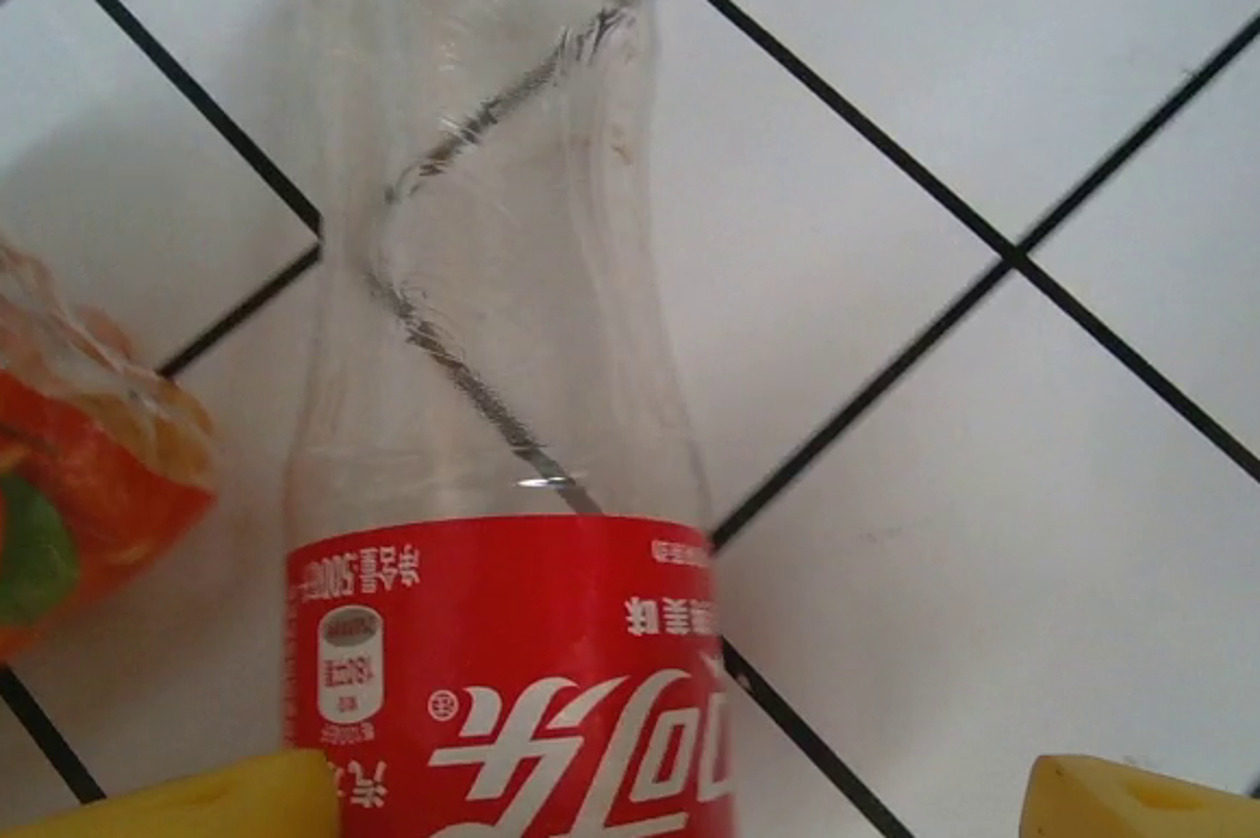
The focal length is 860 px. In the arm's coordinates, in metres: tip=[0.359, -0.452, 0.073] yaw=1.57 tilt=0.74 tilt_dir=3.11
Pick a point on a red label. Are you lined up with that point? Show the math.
Red label: pixel (522, 693)
Going straight down, the gripper lands at: (678, 790)
Offset right in the picture ≈ -0.017 m
Offset up in the picture ≈ 0.011 m
Picture right, in the arm's axes = (cos(yaw), sin(yaw)) = (cos(1.57), sin(1.57)) = (0.001, 1.000)
Picture up, in the arm's axes = (-sin(yaw), cos(yaw)) = (-1.000, 0.001)
Move = offset right × picture right + offset up × picture up = -0.017 × (0.001, 1.000) + 0.011 × (-1.000, 0.001) = (-0.011, -0.017) m
New position = tip + move = (0.359, -0.452) + (-0.011, -0.017) = (0.348, -0.469) m
Distance to move = √((-0.011)² + (-0.017)²) = 0.02025 m
Lined up (within 0.02 m)? 0.02025 ≥ 0.02, so no
